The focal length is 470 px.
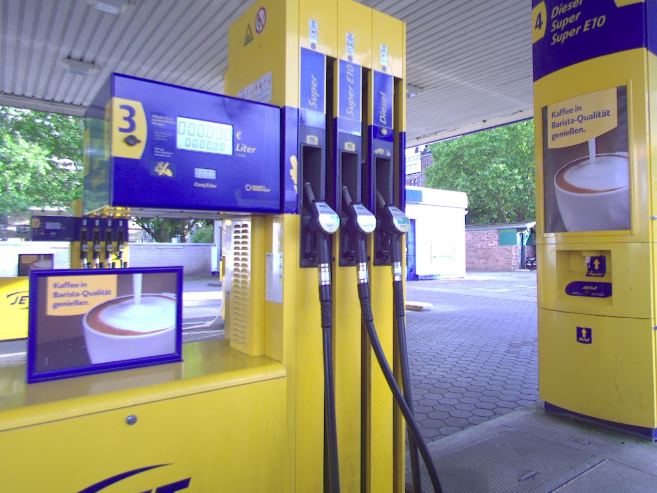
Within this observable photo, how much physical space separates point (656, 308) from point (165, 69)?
47.7 ft

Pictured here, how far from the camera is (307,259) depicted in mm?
21216

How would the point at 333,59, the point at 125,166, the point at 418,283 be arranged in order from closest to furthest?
1. the point at 125,166
2. the point at 333,59
3. the point at 418,283

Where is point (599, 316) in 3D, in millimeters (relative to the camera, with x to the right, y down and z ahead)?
(6218, 1545, 10338)

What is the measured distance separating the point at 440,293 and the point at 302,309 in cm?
680

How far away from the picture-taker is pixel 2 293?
6.99 meters

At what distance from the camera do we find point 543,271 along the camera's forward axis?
367 centimetres

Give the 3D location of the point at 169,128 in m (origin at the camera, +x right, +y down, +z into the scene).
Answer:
(-0.47, -0.34, 1.44)

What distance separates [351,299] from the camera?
10.5 m

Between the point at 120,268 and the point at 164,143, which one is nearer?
the point at 164,143

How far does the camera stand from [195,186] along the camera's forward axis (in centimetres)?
149

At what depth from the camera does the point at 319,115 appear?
5.67ft

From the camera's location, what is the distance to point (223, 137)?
1.33 meters

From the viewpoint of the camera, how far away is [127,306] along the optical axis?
7854mm

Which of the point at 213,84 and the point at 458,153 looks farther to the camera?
the point at 458,153

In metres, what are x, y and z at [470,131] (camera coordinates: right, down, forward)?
(3.90, -3.04, 12.56)

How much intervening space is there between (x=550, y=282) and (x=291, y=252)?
19106 mm

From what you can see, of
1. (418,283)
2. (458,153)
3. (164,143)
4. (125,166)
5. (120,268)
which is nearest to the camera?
(164,143)

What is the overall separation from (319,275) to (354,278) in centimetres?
1000

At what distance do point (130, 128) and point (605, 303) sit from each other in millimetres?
14994

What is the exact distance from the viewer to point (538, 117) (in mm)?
3683

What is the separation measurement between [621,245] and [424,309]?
8.06 meters

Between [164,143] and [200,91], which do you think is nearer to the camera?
[164,143]
